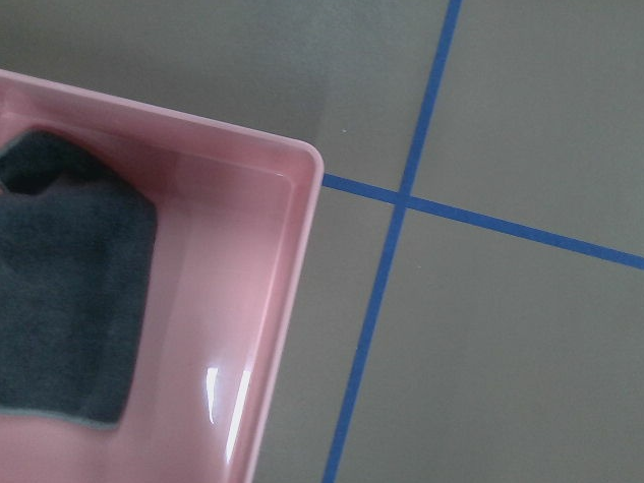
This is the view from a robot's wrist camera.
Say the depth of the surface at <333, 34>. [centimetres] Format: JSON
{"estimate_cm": 36.9}
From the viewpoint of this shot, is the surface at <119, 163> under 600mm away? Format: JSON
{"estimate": true}
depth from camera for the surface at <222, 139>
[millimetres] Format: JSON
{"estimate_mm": 294}
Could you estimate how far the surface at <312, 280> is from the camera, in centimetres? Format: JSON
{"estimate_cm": 37.4}
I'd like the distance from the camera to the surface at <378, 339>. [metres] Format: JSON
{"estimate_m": 0.382}
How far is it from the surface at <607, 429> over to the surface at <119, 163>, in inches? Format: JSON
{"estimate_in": 18.1}
